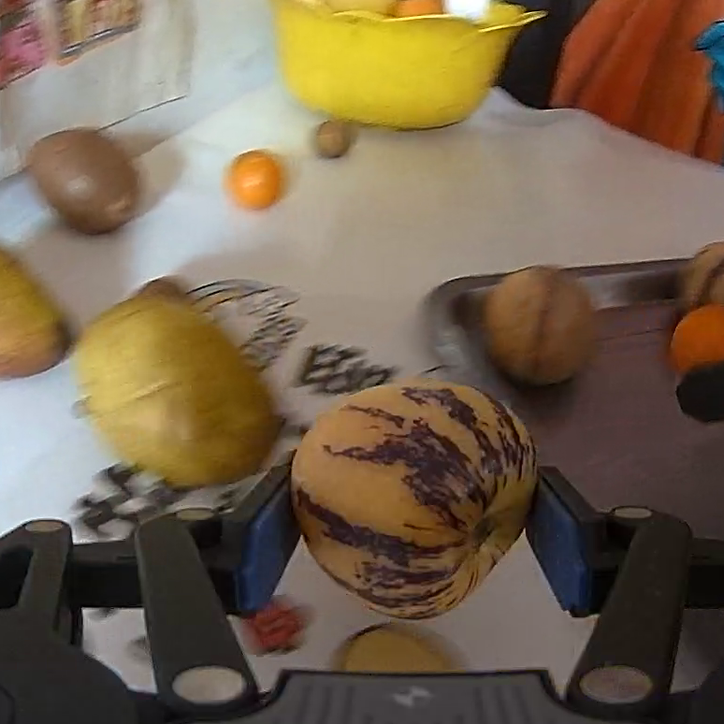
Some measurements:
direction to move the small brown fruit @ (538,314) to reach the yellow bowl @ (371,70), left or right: left
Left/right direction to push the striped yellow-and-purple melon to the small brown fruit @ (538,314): right.
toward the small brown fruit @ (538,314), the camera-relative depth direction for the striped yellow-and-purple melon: farther
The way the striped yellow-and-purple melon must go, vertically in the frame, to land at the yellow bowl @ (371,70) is up.
